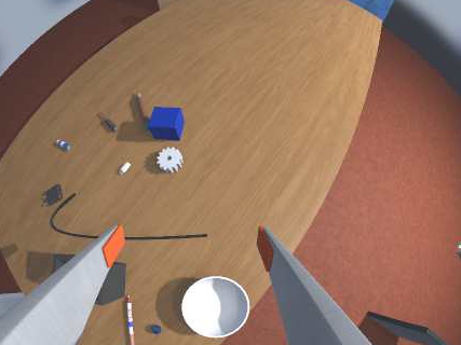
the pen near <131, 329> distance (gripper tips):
0.324 m
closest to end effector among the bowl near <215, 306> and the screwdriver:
the bowl
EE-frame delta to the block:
left: 0.063 m, up: 0.060 m, forward: 0.288 m
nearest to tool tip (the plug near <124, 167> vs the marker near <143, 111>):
the plug
